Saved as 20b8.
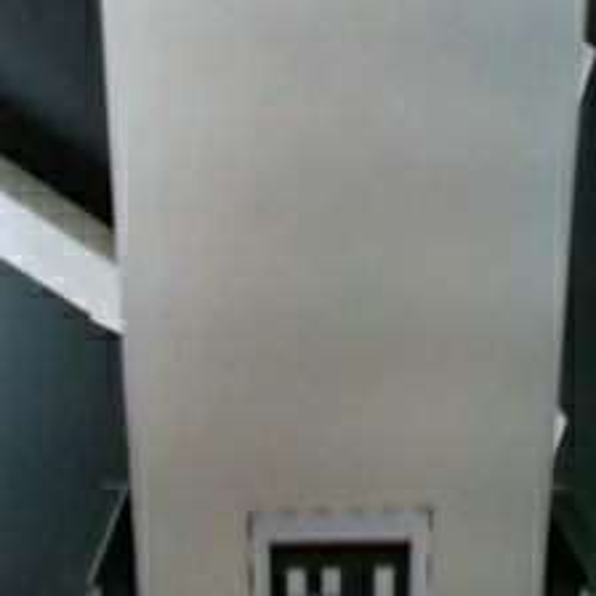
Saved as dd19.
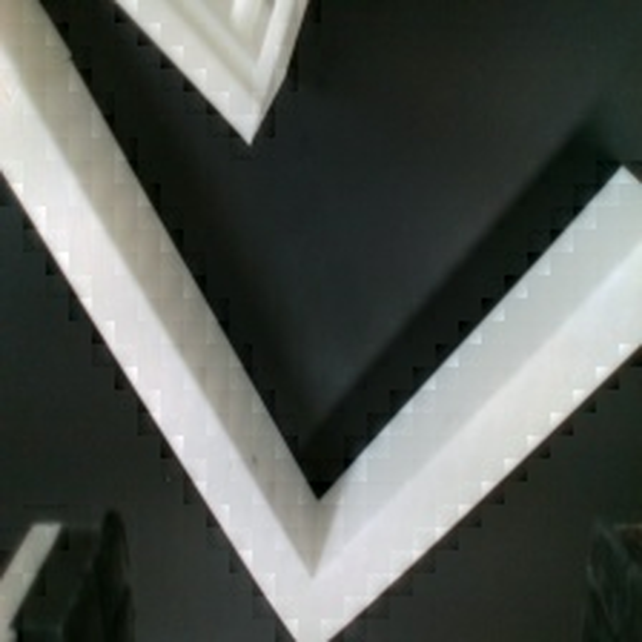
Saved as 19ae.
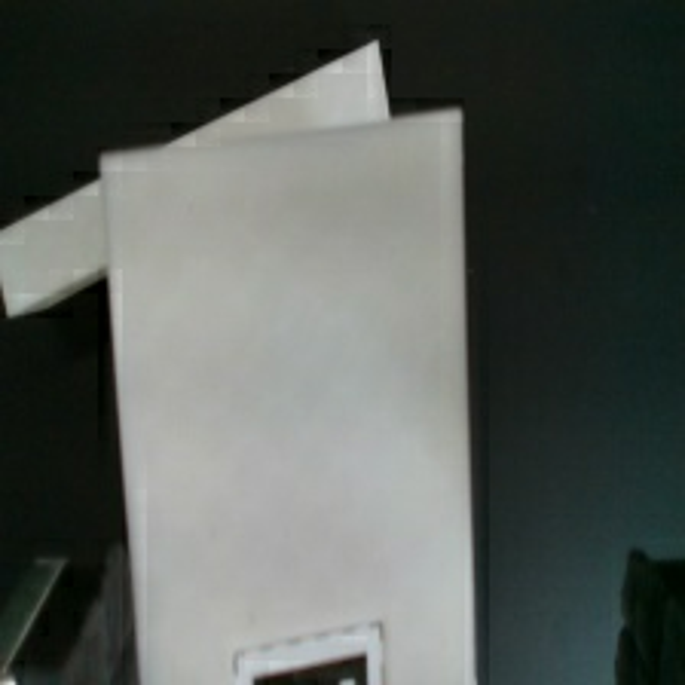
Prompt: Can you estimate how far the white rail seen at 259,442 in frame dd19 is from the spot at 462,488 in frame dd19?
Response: Approx. 8.4 centimeters.

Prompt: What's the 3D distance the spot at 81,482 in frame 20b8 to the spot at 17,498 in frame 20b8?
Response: Approx. 4.4 centimeters.

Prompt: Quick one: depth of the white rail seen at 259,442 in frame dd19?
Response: Approx. 19.6 centimeters.

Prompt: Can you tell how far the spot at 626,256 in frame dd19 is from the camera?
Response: Approx. 14.9 centimeters.

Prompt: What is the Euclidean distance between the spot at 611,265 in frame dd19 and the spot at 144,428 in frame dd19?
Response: Approx. 19.5 centimeters.

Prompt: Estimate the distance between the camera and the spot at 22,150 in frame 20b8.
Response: Approx. 24.6 centimeters.

